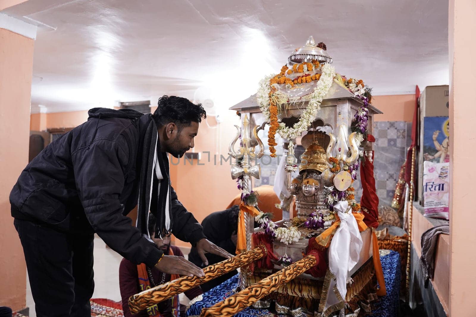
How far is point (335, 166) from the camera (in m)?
2.89
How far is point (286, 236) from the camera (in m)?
3.04
